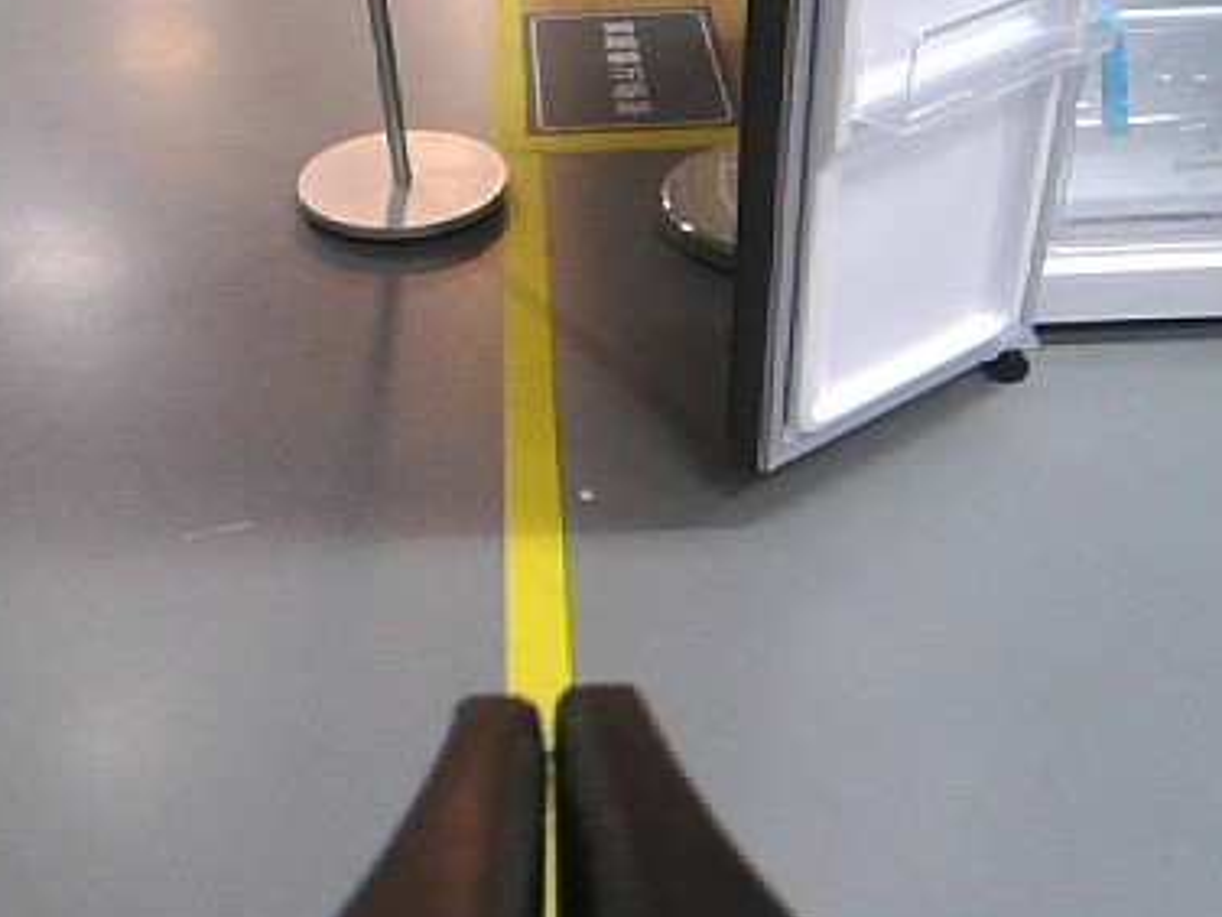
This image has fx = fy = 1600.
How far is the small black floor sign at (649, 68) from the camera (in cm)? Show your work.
Real span ≈ 28.3 cm
Edge pixels: (532, 74), (720, 65)
Apparent span = √((720 − 532)² + (74 − 65)²) = 188 px
Depth = focal length × real span ÷ apparent span = 1600 × 28.3 ÷ 188 = 240.9 cm
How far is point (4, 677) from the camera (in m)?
1.397
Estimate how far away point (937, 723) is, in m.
1.304
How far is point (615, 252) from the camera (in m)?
1.959
